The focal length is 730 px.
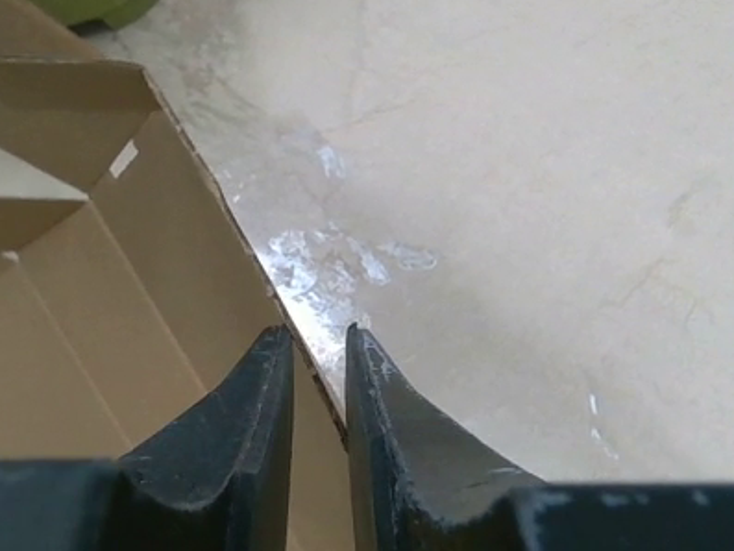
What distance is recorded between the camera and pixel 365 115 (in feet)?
1.401

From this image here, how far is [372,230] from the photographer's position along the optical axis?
401mm

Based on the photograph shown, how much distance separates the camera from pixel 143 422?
273mm

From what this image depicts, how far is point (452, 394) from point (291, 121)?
186mm

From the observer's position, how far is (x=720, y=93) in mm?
413

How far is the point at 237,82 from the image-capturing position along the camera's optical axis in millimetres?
444

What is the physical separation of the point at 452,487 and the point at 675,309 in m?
0.332

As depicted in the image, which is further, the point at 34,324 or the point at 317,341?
the point at 317,341

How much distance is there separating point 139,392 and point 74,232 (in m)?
0.064

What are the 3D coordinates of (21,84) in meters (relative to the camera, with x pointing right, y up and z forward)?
(-0.095, 0.052, 0.192)

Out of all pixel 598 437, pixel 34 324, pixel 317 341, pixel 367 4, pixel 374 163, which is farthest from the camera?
pixel 367 4

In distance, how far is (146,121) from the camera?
19.2 cm

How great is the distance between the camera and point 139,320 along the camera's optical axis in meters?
0.258

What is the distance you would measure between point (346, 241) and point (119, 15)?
0.716 ft

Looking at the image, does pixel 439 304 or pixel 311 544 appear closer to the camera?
pixel 311 544

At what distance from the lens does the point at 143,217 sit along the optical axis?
227 millimetres

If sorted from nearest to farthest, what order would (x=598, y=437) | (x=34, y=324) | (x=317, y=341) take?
(x=34, y=324) < (x=598, y=437) < (x=317, y=341)

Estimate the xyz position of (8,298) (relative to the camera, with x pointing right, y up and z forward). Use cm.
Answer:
(-14.0, -0.9, 27.6)

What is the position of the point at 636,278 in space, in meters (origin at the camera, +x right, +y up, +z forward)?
(0.138, -0.001, 0.380)

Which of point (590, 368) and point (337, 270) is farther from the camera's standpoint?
point (337, 270)

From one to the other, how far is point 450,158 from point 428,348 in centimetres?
11.1

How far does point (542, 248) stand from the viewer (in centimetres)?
39.0

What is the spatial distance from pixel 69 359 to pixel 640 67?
0.345 m
